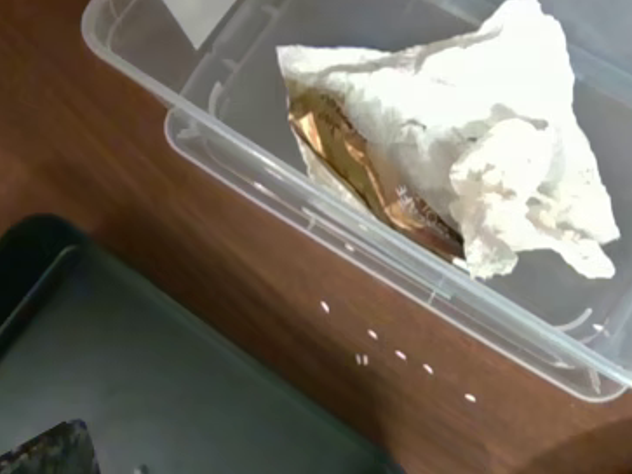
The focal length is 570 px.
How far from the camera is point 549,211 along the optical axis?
31.7cm

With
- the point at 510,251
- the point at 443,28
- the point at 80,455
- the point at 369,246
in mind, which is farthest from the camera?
the point at 443,28

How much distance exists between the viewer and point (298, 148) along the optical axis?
0.366 metres

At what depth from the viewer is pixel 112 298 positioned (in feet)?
1.180

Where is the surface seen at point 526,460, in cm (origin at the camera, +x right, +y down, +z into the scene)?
(11.7, 12.5, 30.1)

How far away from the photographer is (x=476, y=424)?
31.1 centimetres

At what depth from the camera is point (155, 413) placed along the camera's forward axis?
1.104ft

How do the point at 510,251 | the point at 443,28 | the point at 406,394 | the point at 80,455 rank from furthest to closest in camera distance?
the point at 443,28 → the point at 406,394 → the point at 510,251 → the point at 80,455

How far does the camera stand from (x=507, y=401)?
1.020 feet

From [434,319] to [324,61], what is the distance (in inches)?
6.94

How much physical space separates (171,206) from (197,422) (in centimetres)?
13.5

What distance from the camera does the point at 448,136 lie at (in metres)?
0.330

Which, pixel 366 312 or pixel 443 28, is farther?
pixel 443 28

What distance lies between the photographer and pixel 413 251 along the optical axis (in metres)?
0.277

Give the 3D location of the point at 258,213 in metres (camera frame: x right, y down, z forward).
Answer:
(-0.035, -0.015, 0.362)

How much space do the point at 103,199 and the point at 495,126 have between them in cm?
25.0

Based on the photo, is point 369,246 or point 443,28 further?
point 443,28

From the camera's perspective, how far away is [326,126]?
340 millimetres

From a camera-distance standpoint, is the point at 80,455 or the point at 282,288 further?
the point at 282,288

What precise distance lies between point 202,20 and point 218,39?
0.076 ft

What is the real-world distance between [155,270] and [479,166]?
206 millimetres

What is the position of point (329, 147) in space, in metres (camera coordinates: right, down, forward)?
(0.009, -0.053, 0.338)

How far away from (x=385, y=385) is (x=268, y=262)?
103 mm
